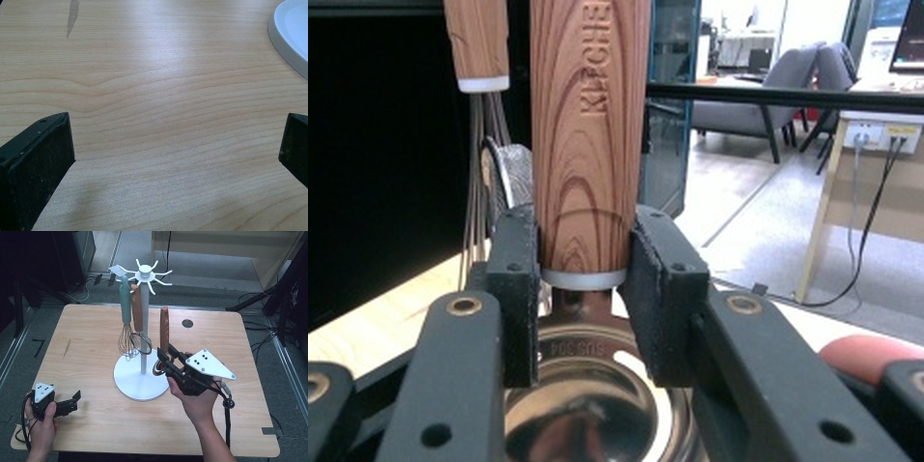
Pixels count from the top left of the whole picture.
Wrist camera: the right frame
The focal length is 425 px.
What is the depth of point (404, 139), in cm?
124.9
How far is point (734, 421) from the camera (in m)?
0.07
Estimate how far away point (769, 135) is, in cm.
295.7
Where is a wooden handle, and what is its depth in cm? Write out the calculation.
Position in the image: (591, 120)
Edges: (533, 143), (640, 143)
Span in the image = 640 - 533 = 107 px
True span: about 2.3 cm
Distance from the camera = focal length * true span / span in the image = 425 * 2.3 / 107 = 9.1 cm
